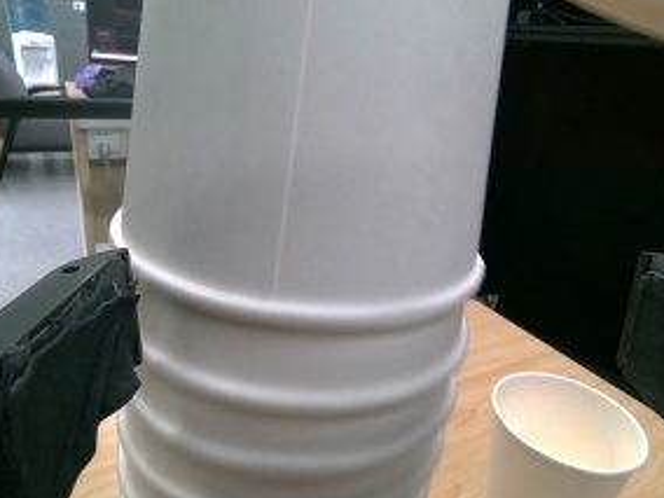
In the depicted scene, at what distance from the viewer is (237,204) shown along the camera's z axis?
3.57 inches

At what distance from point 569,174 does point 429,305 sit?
138.8cm

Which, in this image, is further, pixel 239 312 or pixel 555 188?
pixel 555 188

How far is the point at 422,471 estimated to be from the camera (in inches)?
4.70

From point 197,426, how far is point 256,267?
3.7 centimetres

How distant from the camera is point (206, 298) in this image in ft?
0.31

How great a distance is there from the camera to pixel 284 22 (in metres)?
0.08

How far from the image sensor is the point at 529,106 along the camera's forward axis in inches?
57.12

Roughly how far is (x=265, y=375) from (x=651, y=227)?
125.9cm

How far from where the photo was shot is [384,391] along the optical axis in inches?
3.83

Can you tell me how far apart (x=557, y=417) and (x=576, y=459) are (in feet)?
0.09

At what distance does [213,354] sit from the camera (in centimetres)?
9.6

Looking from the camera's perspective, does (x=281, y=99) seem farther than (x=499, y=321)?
No

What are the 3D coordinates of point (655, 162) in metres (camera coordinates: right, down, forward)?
(0.713, -0.190, 1.124)

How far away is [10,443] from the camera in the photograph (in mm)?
60

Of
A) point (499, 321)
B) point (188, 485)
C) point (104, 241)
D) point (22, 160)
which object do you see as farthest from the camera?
point (22, 160)

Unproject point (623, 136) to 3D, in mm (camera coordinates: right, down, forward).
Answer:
(684, -263, 1200)

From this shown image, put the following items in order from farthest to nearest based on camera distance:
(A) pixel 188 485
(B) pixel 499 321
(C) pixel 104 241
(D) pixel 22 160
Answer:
(D) pixel 22 160 → (C) pixel 104 241 → (B) pixel 499 321 → (A) pixel 188 485

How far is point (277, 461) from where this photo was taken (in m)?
0.10

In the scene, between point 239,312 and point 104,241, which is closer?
point 239,312

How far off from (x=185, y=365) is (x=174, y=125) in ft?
0.15

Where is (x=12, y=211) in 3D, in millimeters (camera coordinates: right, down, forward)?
(-1657, -193, 2607)

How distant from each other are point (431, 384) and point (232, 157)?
0.197 feet
